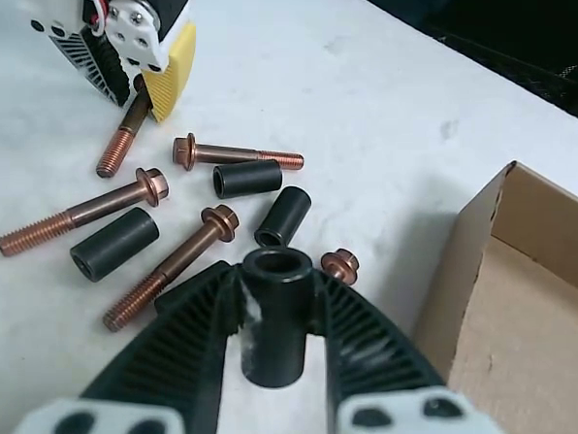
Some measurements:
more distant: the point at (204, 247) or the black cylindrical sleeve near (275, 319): The point at (204, 247).
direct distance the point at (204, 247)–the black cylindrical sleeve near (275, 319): 0.094 m.
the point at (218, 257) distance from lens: 0.215 m.
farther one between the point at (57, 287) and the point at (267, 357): The point at (57, 287).
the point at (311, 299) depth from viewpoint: 0.123 m.
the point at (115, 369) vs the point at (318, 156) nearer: The point at (115, 369).
